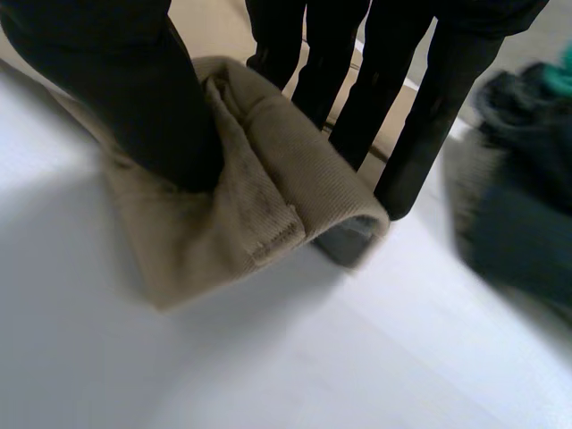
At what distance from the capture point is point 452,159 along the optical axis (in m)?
0.33

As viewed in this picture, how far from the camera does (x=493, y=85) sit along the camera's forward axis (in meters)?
0.33

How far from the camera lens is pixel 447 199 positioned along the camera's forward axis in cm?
26.2
